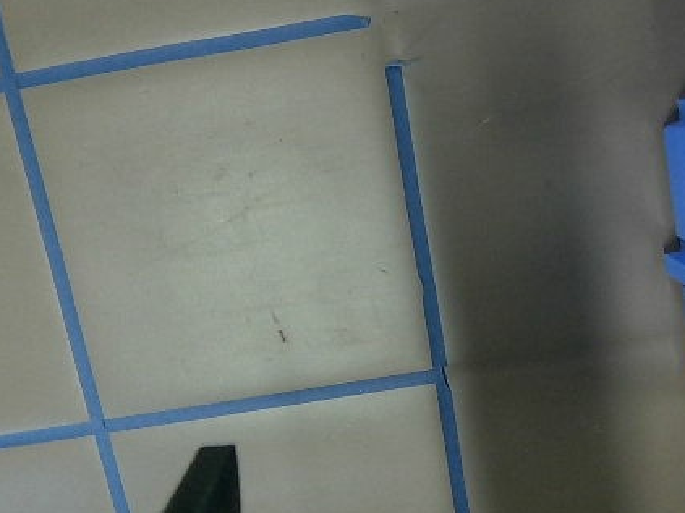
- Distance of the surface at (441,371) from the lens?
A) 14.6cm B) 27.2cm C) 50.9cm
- C
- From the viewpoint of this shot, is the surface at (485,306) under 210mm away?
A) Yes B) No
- B
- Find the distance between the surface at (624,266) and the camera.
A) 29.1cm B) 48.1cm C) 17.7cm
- B
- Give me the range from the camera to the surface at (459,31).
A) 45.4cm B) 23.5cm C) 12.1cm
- A
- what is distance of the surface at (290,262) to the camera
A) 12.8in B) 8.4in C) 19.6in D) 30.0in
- C
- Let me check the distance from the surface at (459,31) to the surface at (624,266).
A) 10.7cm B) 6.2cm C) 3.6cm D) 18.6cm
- D
